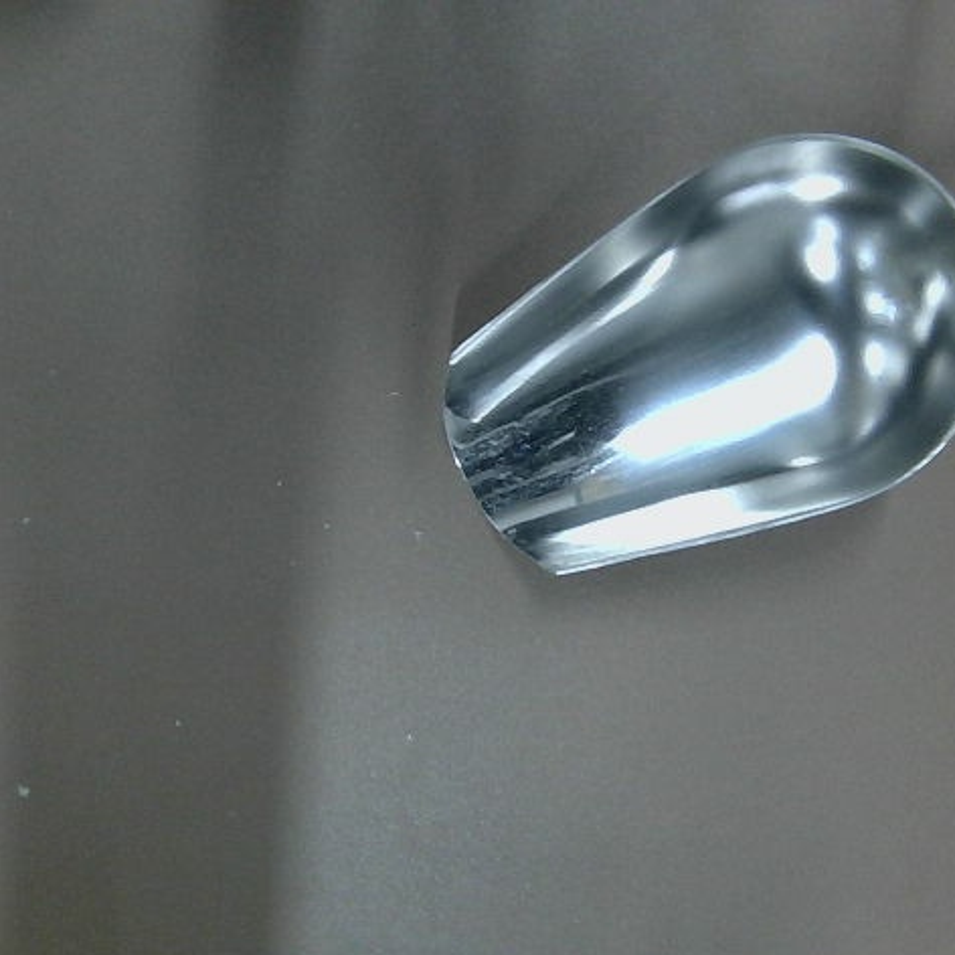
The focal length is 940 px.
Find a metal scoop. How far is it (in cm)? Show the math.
Pixel: (765, 349)
Opposite edges: (733, 156), (910, 472)
Size in the image = √((910 − 733)² + (472 − 156)²) = 362 px
Actual size ≈ 9.5 cm
Depth = focal length × actual size / size in the image = 940 × 9.5 / 362 = 24.7 cm
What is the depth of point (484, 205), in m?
0.271
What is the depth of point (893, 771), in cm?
29.4
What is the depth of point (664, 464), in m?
0.264
